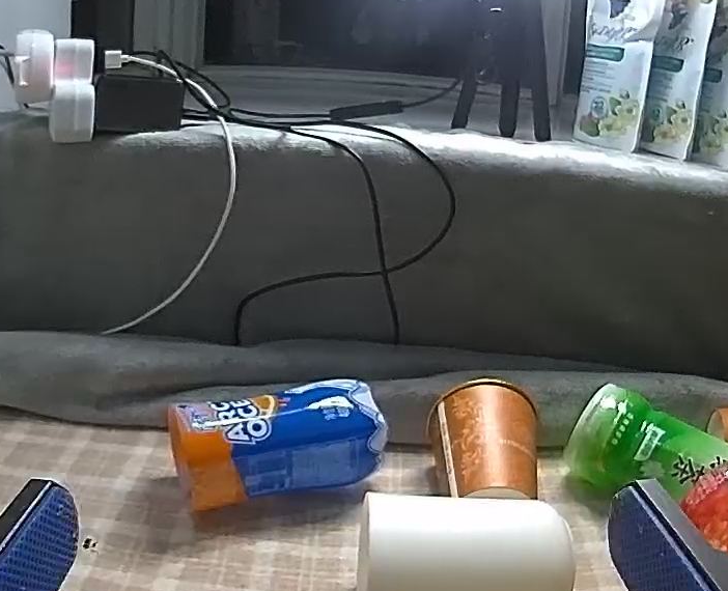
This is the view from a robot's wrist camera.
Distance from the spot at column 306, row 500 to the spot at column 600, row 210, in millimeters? Just about 281 mm.
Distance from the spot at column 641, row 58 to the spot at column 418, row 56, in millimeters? Just about 669 mm.
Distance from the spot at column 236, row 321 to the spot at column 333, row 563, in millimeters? Just about 203 mm.
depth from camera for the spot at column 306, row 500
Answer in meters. 0.379 m from the camera.
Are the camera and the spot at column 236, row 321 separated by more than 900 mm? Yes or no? No.
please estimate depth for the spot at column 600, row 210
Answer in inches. 17.0 in, roughly.
